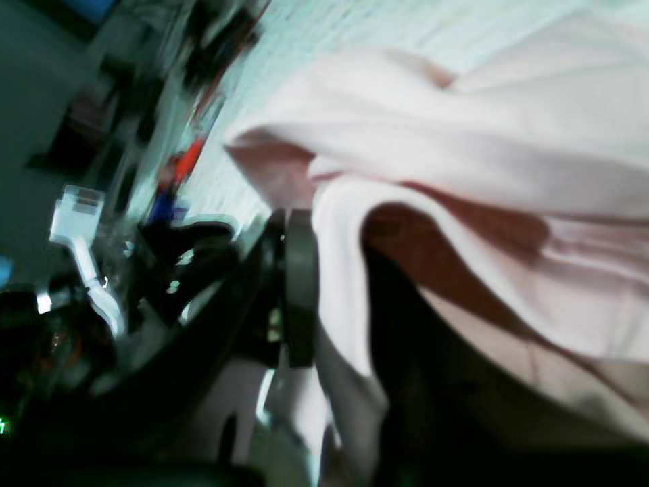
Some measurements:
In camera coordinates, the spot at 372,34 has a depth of 14.7 inches.
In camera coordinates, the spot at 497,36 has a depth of 10.9 inches.
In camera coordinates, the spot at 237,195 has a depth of 16.3 inches.
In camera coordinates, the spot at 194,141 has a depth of 20.9 inches.
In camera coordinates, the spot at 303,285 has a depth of 3.5 inches.
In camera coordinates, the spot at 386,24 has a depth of 14.3 inches.
